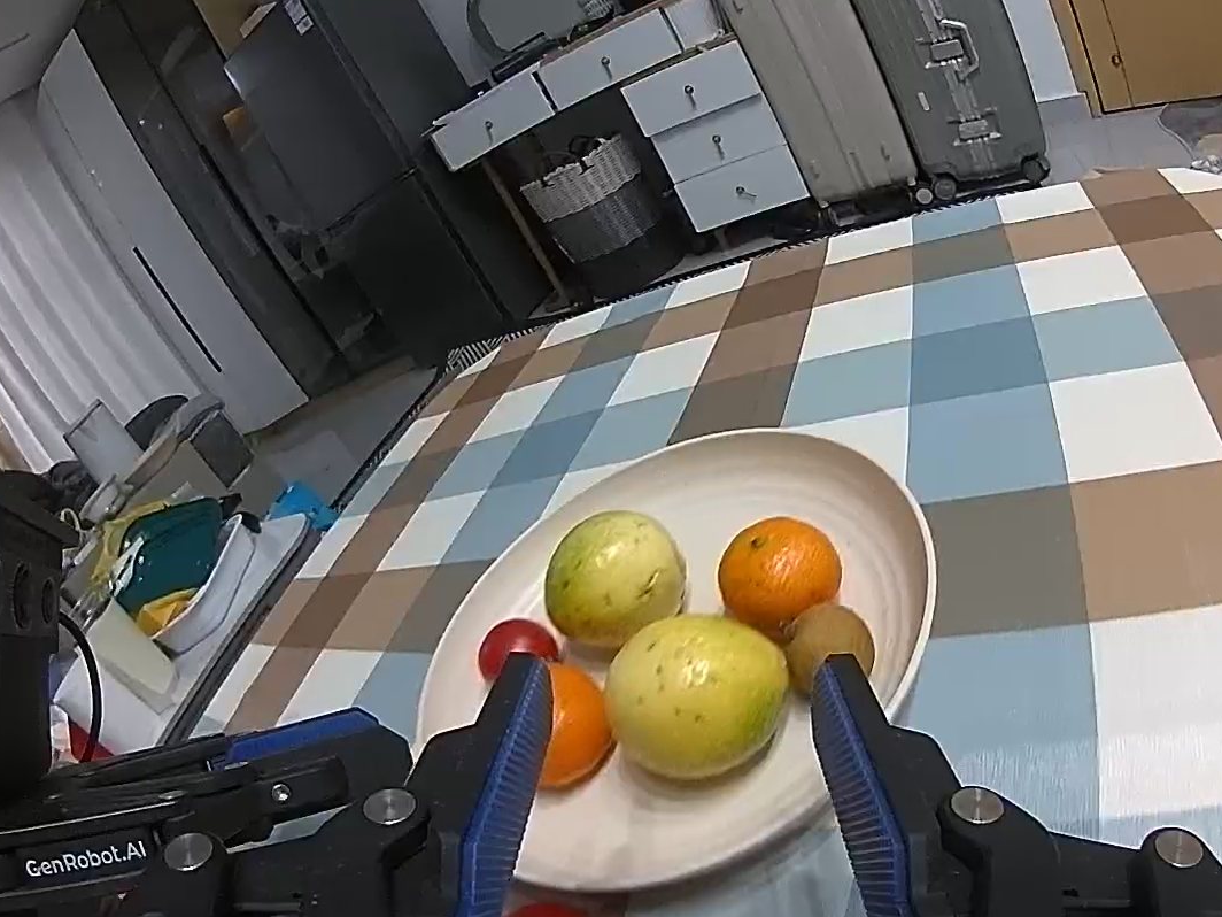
Question: Wider than 2 cm? I mean the green-yellow fruit at pixel (695, 692). True or false?
Answer: true

Question: What's the distance to the green-yellow fruit at pixel (695, 692) from the camera position?
Answer: 19.8 cm

